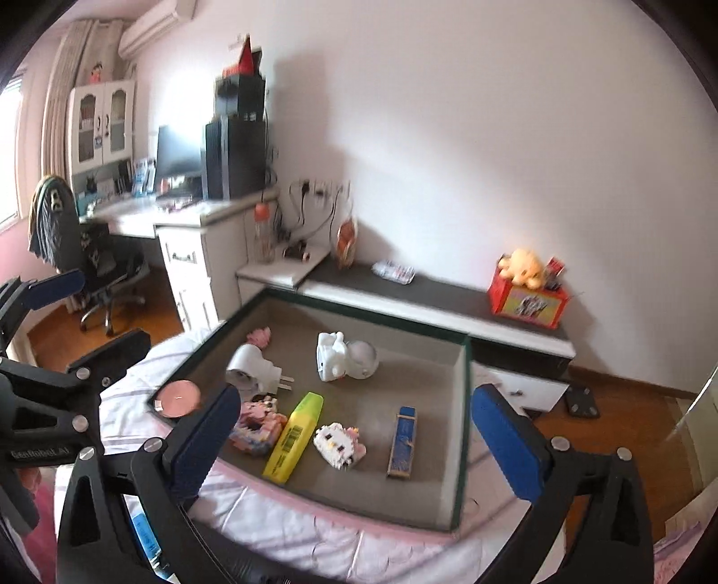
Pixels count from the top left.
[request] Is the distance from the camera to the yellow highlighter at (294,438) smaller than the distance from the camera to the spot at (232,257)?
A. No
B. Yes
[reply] B
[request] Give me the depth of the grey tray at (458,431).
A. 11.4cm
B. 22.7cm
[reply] B
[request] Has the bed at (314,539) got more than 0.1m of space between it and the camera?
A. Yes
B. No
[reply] A
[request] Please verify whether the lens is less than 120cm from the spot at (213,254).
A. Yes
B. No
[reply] A
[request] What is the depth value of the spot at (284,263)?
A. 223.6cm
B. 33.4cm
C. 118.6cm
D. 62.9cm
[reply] C
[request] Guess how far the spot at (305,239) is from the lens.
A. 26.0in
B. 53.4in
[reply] B
